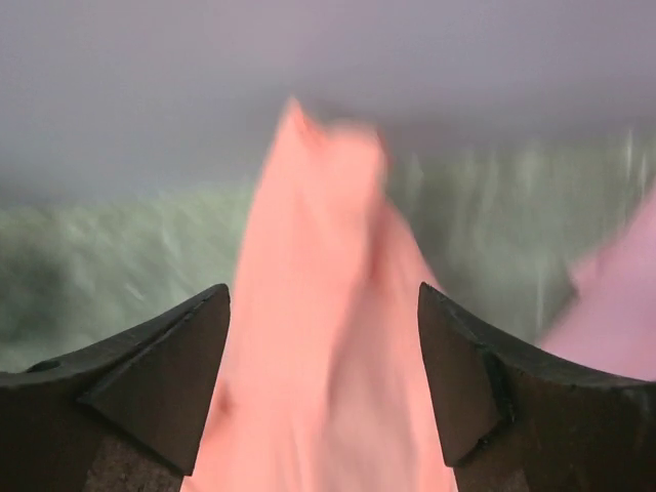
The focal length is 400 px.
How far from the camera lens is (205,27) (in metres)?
0.182

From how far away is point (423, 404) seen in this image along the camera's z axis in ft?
0.870

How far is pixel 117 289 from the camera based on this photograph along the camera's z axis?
36.8 centimetres

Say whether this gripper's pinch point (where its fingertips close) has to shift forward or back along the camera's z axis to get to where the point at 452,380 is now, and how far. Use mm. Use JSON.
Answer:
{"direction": "back", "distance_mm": 46}

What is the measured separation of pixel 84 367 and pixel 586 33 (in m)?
0.256

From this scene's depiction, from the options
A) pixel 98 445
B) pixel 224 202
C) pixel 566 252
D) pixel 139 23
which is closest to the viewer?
pixel 98 445

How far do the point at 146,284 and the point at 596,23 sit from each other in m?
0.373

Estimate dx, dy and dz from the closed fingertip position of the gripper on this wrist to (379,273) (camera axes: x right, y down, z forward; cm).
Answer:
(3.4, 0.1, 11.9)

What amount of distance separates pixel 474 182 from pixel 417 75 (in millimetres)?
108

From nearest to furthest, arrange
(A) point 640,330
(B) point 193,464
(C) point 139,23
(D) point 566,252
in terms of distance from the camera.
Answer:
1. (B) point 193,464
2. (C) point 139,23
3. (A) point 640,330
4. (D) point 566,252

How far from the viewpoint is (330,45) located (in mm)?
202

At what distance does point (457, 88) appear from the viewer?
253 millimetres

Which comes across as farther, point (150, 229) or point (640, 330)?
point (150, 229)

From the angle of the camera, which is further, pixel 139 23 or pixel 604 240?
pixel 604 240

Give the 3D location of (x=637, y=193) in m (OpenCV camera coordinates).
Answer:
(0.214, -0.036, 0.284)

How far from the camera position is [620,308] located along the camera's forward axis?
0.264m

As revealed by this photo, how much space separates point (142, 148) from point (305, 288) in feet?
0.566

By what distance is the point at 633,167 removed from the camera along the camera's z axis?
0.287m

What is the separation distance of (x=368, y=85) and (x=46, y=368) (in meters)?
0.219

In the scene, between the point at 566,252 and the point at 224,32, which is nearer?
the point at 224,32

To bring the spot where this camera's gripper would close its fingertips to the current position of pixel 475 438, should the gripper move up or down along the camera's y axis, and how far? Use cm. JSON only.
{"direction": "down", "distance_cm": 2.4}

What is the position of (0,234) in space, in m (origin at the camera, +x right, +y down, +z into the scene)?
(-0.340, -0.010, 0.403)

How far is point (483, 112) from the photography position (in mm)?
289

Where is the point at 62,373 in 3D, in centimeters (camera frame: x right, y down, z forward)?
(-4.6, 2.2, 6.7)

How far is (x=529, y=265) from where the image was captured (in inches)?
11.64

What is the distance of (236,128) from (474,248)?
19.7cm

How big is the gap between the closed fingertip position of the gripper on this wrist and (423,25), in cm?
13.8
